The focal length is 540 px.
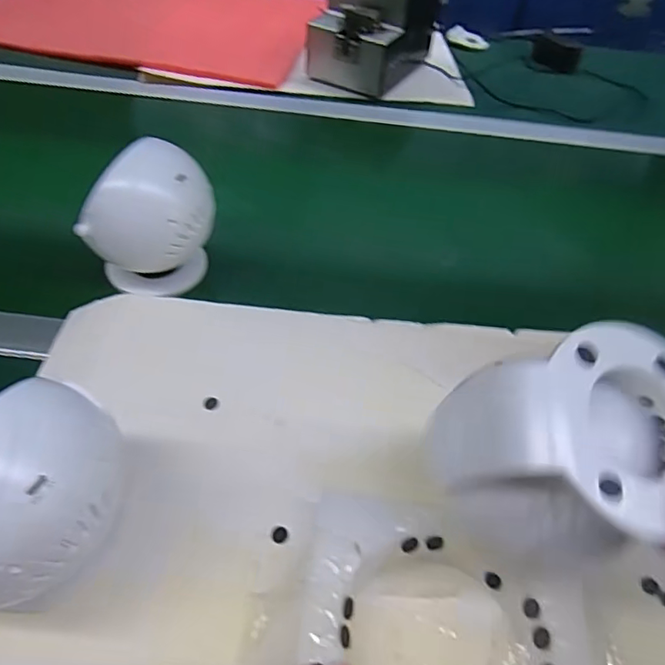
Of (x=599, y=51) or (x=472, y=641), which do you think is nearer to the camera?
(x=472, y=641)

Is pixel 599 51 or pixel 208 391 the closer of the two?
pixel 208 391

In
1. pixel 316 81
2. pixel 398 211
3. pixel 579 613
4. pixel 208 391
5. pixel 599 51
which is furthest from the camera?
pixel 398 211

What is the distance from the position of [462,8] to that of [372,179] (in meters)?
0.38

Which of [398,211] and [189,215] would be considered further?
[398,211]

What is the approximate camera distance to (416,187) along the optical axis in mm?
1197

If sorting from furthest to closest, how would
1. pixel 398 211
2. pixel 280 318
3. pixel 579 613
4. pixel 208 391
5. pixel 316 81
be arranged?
pixel 398 211
pixel 316 81
pixel 280 318
pixel 208 391
pixel 579 613

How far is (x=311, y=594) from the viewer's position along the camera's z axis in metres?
0.29

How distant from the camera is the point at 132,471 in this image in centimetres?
35.0

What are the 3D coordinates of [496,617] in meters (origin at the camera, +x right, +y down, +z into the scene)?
(0.094, 0.164, 0.324)

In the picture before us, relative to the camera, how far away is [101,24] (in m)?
0.93

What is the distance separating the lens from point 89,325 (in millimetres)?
431

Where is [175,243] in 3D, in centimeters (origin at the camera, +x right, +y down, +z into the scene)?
(-12.3, -7.0, 41.7)

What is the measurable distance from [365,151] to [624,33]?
1.829ft

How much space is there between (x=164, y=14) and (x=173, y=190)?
78.3 cm

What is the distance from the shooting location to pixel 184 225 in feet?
1.35

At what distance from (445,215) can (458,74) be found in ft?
1.33

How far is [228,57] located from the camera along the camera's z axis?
0.96 meters

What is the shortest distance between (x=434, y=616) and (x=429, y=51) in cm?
80.7

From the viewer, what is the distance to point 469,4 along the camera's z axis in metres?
1.03

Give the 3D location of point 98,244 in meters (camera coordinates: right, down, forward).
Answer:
(-0.181, -0.069, 0.409)

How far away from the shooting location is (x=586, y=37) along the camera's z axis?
3.459ft

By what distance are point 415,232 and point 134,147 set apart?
916 mm
